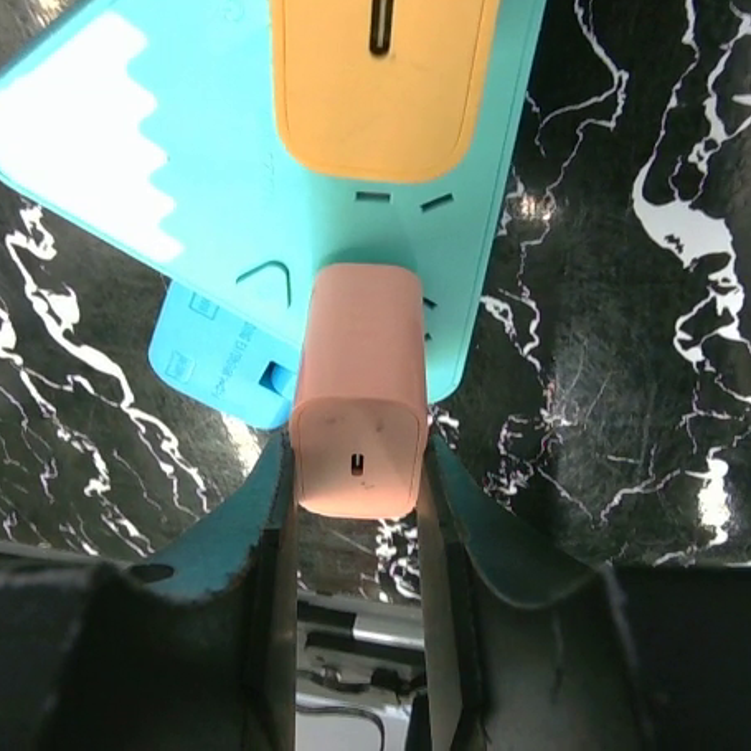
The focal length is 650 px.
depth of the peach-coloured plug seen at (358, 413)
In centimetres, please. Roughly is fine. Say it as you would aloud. Twelve centimetres
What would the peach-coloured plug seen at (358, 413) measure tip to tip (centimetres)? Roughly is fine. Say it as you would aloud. Six centimetres
